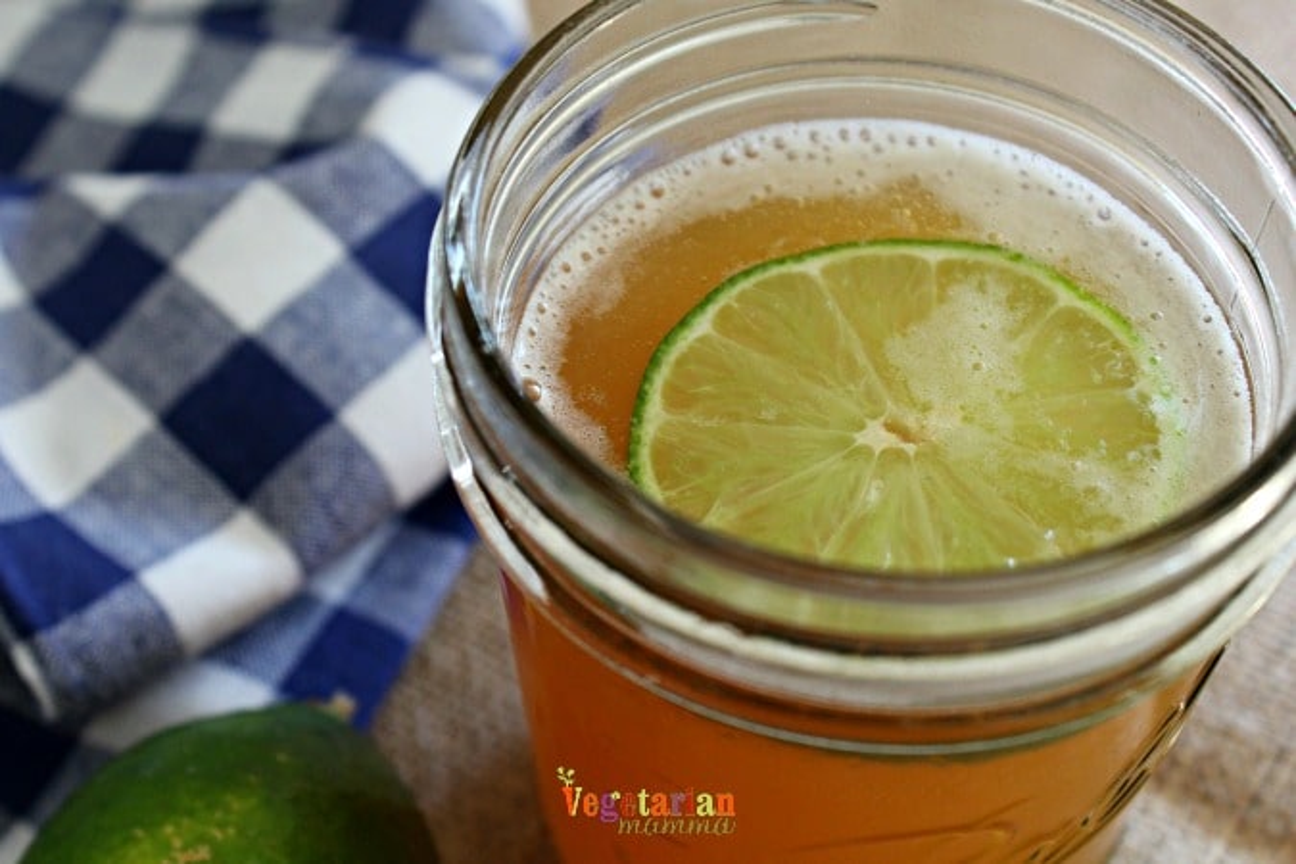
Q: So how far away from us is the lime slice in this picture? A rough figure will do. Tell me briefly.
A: About 219 mm.
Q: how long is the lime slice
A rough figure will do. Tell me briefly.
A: Looks like 48 mm.
